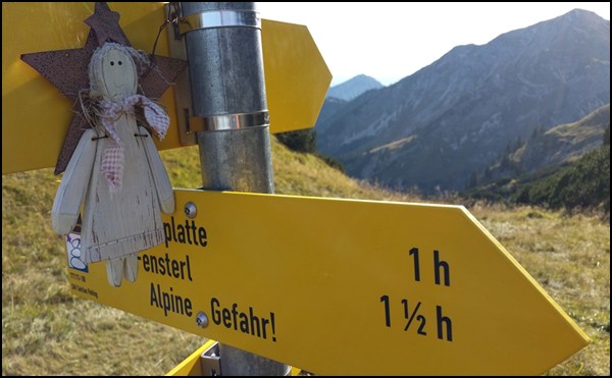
### From this photo, how wide is the doll's arm located at [73, 184]? [cm] Reply in plain English.
I'd put it at 2.1 cm.

### Guess the length of the handmade doll located at [115, 169]. [cm] Reply in plain English.
I'd put the handmade doll located at [115, 169] at 19.6 cm.

### How much distance separates the camera from the handmade doll located at [115, 169]? [cm] Reply in plain English.
About 52.5 cm.

### How much is the width of the handmade doll located at [115, 169]? [cm] Reply in plain English.
My estimate is 8.2 cm.

### What depth does the camera see the pink checkered cloth at? [cm] Reply in plain English.
53.6 cm from the camera.

### Not the pixel distance, the real one: how far is the doll's arm located at [73, 184] from the pink checkered cloth located at [115, 143]? [cm] Reply in plain English.
approx 4.7 cm

